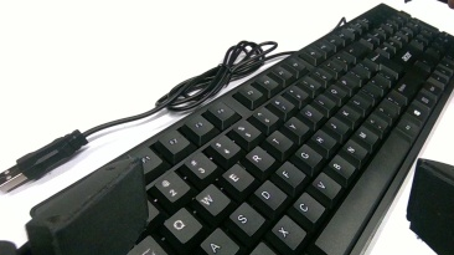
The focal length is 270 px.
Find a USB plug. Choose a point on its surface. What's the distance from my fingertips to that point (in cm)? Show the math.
Where the fingertips would meet: pixel (277, 164), depth ≈ 11.2 cm
USB plug: pixel (36, 163), depth ≈ 14.3 cm
Ahead = object depth - fingertip depth = 14.3 - 11.2 = 3.1 cm
Right of the fingertips ≈ -12.6 cm
Down from the fingertips ≈ 0.1 cm
Straight-line distance = √(ahead² + right² + down²) = √(3.1² + (-12.6)² + 0.1²) = 13.0 cm
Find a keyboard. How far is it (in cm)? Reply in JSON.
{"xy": [275, 171], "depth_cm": 15.7}
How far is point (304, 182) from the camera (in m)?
0.152
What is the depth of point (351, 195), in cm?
15.1
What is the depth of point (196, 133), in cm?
15.7
